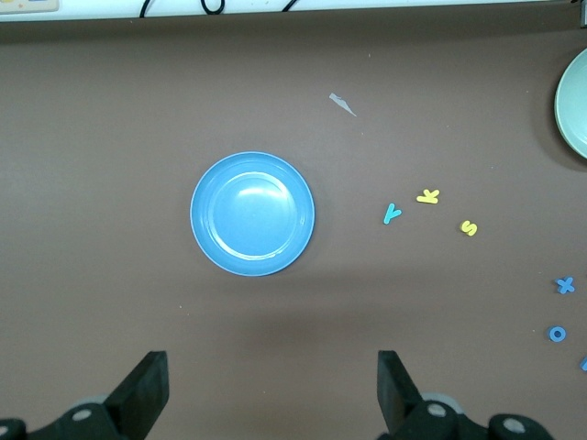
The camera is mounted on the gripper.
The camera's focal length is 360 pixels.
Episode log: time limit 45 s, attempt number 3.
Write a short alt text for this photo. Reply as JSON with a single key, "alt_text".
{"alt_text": "Overhead view of a blue plate and small colorful letter-shaped pieces on a brown surface, with two black gripper fingers at the bottom edge."}
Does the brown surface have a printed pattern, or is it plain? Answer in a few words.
Plain, with a few specks
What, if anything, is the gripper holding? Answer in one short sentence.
The gripper isn't holding anything.
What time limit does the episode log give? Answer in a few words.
45 s
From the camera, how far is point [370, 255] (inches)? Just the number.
23.0
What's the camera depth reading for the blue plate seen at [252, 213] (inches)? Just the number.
22.9
